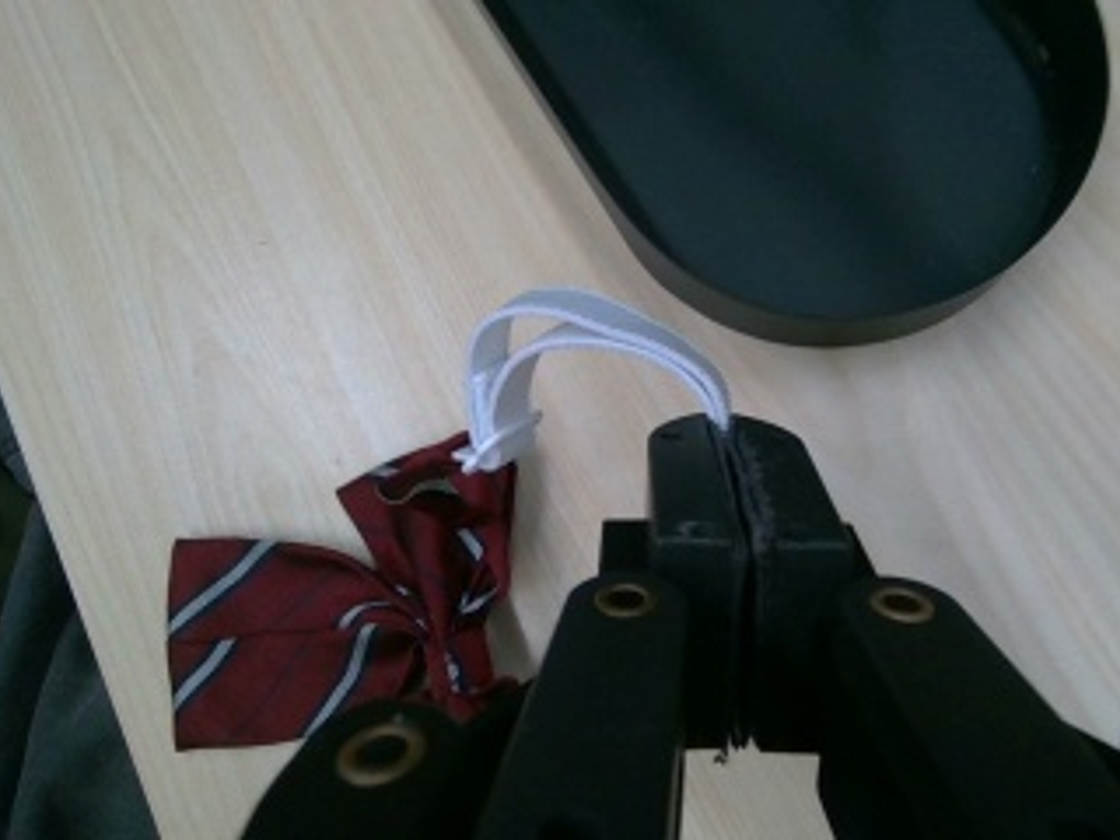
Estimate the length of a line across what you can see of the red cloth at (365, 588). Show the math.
Actual span ≈ 10.1 cm
Edges: (171, 612), (504, 571)
Span in pixels = sqrt((504 - 171)^2 + (612 - 571)^2) = 336 px
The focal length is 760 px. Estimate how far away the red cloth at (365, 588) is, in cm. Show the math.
Distance = focal length * actual span / span in pixels = 760 * 10.1 / 336 = 22.8 cm
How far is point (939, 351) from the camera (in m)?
0.24
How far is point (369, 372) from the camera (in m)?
0.25
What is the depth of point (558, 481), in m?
0.24
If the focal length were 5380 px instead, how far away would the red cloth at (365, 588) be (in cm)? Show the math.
Distance = focal length * actual span / span in pixels = 5380 * 10.1 / 336 = 161.7 cm
